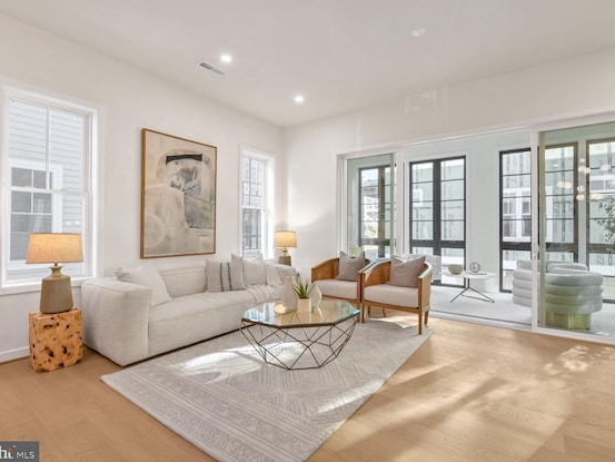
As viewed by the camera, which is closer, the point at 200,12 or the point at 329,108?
the point at 200,12

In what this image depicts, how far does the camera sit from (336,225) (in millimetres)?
5311

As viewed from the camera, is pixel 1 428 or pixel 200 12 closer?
pixel 1 428

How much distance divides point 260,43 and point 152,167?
189 centimetres

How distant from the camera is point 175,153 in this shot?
4.25 m

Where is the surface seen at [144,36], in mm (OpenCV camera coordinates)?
(-1554, -1857, 3242)

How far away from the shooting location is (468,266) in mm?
6358

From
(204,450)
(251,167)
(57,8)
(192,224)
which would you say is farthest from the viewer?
(251,167)

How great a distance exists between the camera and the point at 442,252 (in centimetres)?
678

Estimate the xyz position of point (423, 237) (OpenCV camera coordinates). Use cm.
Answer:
(245, 14, 701)

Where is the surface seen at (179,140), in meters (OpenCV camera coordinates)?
(-1.61, -1.14, 4.30)

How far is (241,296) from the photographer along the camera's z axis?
3931 mm

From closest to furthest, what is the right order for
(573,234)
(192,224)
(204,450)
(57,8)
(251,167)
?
(204,450), (57,8), (573,234), (192,224), (251,167)

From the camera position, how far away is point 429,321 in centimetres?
431

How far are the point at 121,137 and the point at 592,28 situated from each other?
15.7 ft

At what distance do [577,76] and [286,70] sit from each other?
315 cm

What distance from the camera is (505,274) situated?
612cm

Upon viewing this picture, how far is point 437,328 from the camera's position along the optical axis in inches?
155

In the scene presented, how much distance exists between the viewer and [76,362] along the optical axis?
2960 millimetres

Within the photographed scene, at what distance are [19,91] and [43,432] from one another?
9.37ft

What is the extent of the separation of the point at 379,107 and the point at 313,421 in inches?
166

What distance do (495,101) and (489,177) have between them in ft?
8.59

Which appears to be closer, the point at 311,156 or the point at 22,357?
the point at 22,357
